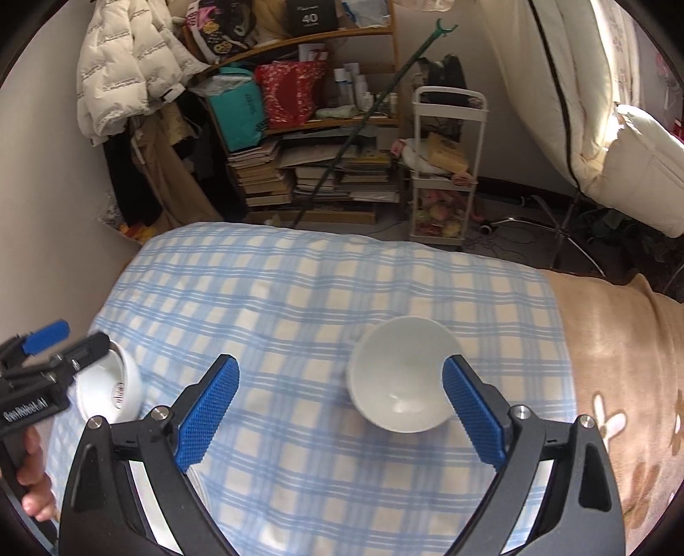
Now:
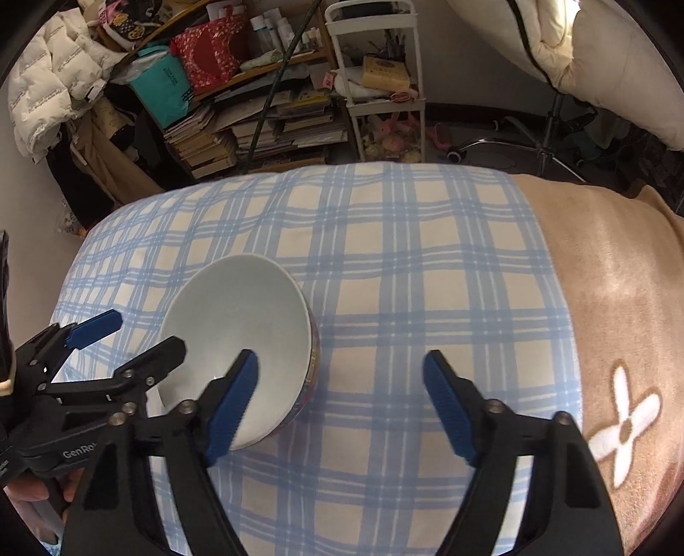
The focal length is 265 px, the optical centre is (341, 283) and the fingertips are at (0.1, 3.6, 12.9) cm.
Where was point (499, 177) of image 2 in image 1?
[538, 277]
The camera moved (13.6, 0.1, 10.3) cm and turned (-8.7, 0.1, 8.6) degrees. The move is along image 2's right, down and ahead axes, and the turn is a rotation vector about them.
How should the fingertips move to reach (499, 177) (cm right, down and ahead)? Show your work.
Same point in image 1: (538, 277)
Lens distortion: too large to triangulate
Estimated depth: about 21.1 cm
Right of the camera: about 15.6 cm
Down from the camera: about -10.5 cm
Offset = (right, down, depth) - fingertips = (15.6, -10.5, 21.1) - (0.1, 3.6, 12.9) = (15.5, -14.1, 8.2) cm
Would closing now pinch that exact spot? no
